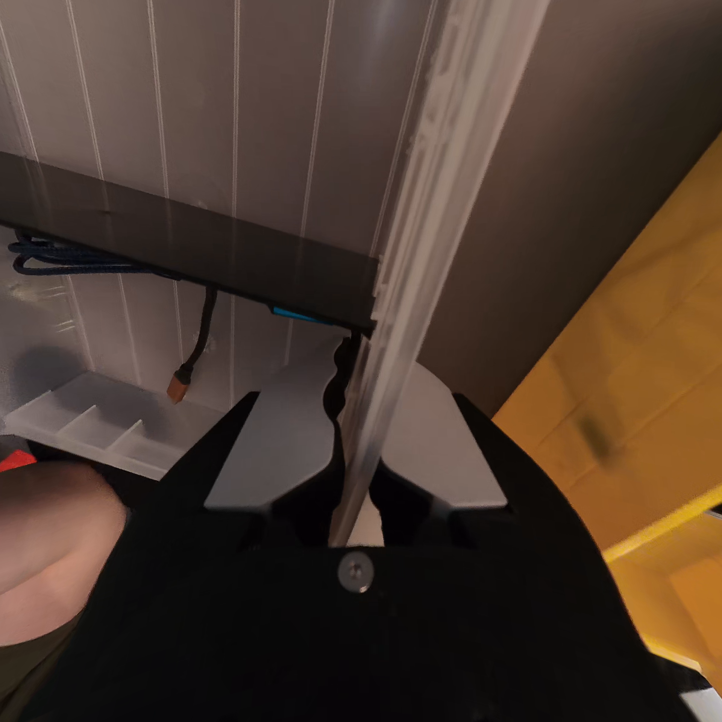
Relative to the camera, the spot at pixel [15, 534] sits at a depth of 23.6 cm.
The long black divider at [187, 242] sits 10.8 cm from the camera.
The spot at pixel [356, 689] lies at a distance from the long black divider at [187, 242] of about 12.5 cm.
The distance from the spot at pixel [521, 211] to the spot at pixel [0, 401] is 28.8 cm.
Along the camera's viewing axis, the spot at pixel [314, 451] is 7.6 cm out.
